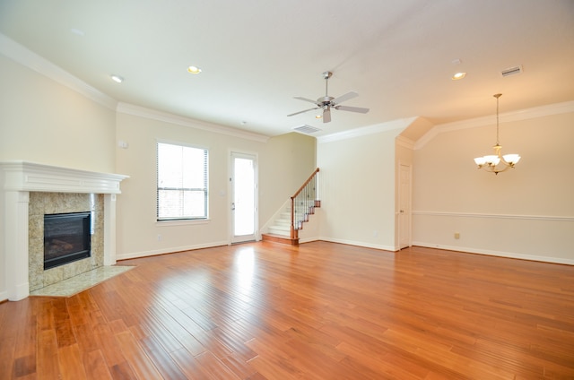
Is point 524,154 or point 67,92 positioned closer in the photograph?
point 67,92

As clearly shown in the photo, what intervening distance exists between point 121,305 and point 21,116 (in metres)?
2.61

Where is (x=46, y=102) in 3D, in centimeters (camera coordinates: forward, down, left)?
(343, -117, 322)

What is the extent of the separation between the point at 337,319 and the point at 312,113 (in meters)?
3.97

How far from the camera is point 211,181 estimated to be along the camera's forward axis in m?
6.08

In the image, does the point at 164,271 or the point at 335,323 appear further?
the point at 164,271

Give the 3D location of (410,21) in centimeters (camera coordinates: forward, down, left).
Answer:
(249, -164, -120)

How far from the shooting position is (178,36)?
108 inches

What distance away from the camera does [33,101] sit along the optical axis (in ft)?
10.7

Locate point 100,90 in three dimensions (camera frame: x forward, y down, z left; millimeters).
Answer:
(4199, -1624, 3050)

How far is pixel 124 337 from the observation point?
2246 millimetres

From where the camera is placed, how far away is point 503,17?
95.3 inches

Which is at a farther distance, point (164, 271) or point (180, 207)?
point (180, 207)

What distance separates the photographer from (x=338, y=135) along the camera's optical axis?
6949 mm

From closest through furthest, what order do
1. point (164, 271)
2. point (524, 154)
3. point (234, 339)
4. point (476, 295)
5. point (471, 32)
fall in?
1. point (234, 339)
2. point (471, 32)
3. point (476, 295)
4. point (164, 271)
5. point (524, 154)

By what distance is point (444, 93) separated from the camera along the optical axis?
426 cm

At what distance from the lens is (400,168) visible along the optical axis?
20.2 feet

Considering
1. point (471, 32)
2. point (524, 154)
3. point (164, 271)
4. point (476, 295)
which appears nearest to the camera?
point (471, 32)

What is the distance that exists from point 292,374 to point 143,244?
4410 mm

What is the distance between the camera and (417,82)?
3.82 metres

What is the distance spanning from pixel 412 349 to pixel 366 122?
4870mm

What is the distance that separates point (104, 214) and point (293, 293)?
3625mm

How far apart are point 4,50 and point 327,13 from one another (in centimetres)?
363
